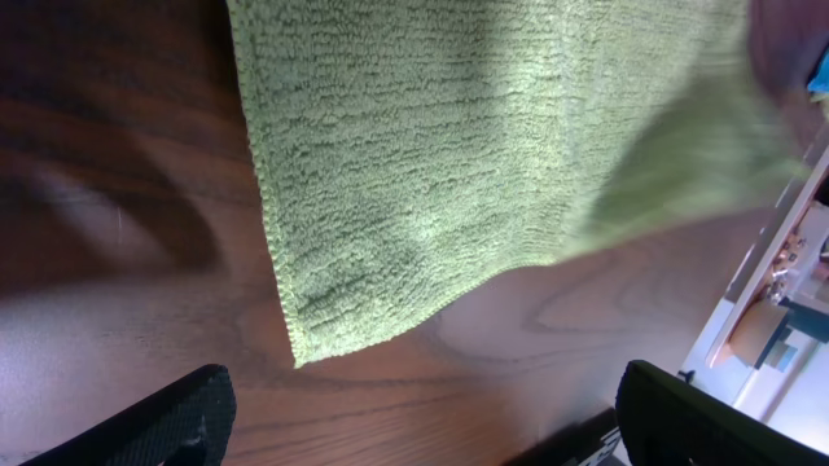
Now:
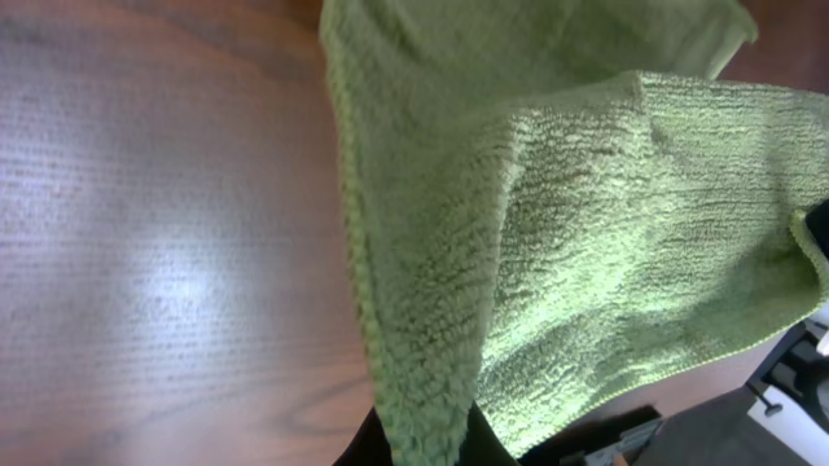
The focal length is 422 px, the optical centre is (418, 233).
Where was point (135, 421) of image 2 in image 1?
out of view
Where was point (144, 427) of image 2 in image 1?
out of view
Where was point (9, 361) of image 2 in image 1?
out of view
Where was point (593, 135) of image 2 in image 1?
out of view
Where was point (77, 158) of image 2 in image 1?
out of view
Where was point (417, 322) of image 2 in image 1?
moved
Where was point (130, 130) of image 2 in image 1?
out of view
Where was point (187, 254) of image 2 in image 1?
out of view
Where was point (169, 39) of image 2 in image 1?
out of view
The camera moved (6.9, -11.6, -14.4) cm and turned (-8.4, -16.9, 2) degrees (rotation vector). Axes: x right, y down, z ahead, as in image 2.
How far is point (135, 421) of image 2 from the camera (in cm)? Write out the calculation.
In image 1: out of view, so can't triangulate
Depth: about 22.6 cm
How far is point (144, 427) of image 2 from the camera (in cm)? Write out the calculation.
In image 1: out of view, so can't triangulate
Depth: about 23.1 cm
